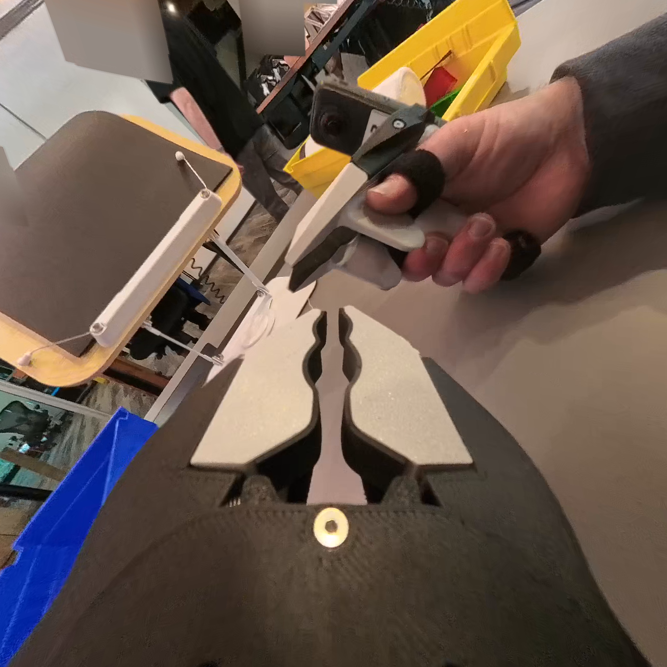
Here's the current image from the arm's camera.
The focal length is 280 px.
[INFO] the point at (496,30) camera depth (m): 0.339
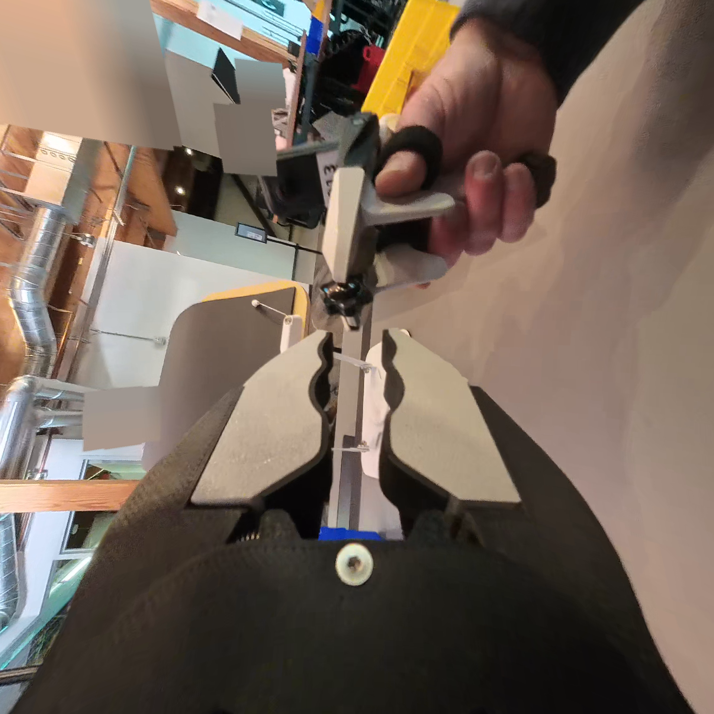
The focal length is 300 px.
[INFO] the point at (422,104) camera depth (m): 0.162
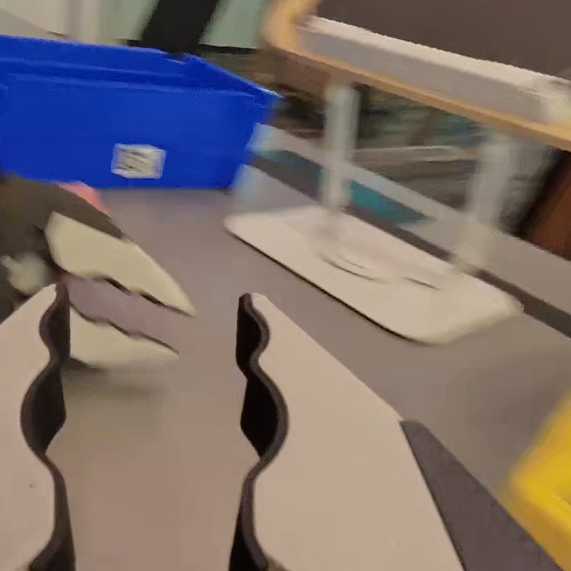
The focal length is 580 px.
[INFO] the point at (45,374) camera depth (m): 0.093
